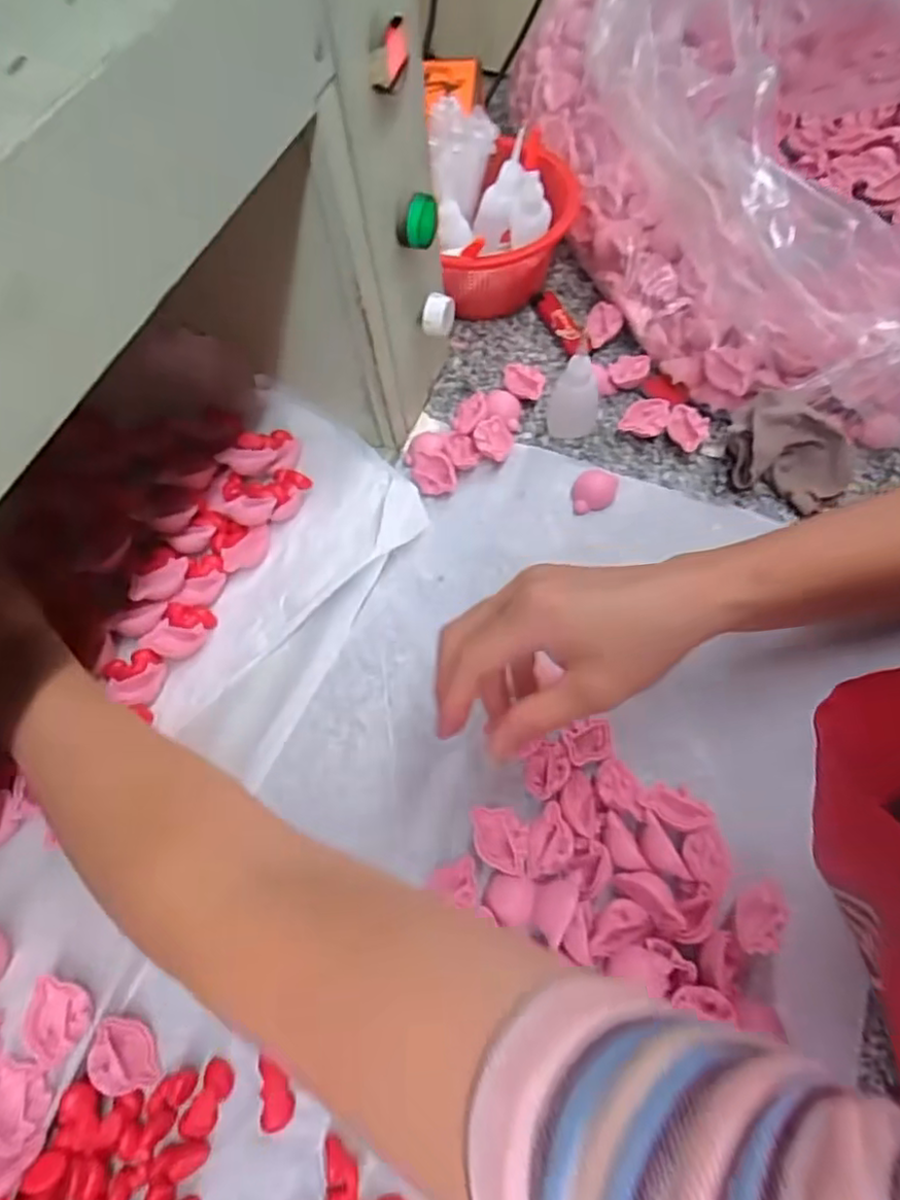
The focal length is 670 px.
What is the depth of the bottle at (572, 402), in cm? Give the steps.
Opposite edges: (575, 354), (574, 440)
Physical size ≈ 6.0 cm
Size in the image = √((575 - 574)² + (440 - 354)²) = 86 px
Distance from the camera = focal length × physical size / size in the image = 670 × 6.0 / 86 = 46.7 cm
